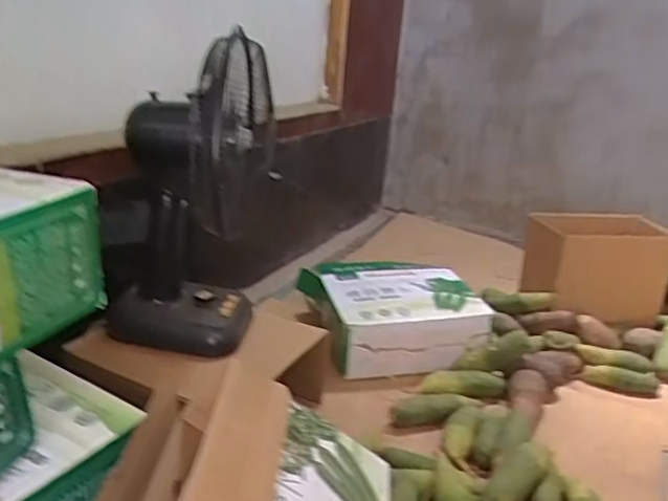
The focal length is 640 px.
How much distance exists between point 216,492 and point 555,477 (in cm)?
67.3

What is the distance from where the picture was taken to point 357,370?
1428mm

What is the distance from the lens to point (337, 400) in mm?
1370

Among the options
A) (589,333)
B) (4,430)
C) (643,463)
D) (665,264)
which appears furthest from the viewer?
(665,264)

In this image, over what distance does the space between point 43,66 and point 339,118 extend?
3.794ft

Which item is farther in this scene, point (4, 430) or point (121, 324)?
point (121, 324)

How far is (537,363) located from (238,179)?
797mm

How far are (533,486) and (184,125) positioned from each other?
81.9cm

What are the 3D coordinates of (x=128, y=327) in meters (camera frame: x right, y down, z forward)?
(-0.377, 0.141, 1.166)

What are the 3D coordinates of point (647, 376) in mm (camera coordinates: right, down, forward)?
(760, 306, 1541)

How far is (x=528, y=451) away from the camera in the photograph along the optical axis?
42.76 inches

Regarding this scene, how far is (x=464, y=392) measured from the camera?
1.375 metres

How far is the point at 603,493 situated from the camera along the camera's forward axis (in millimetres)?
1123

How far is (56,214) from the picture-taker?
630mm

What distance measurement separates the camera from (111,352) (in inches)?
44.10

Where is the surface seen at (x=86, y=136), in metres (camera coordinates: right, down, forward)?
(-0.489, -0.224, 1.255)

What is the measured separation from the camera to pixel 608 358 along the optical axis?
5.100 ft

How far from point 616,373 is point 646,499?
428 mm

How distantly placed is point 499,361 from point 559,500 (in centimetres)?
42.6

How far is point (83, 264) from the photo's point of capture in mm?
681

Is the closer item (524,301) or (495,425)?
(495,425)

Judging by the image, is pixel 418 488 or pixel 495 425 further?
pixel 495 425

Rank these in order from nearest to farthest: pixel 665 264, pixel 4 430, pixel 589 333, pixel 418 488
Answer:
1. pixel 4 430
2. pixel 418 488
3. pixel 589 333
4. pixel 665 264
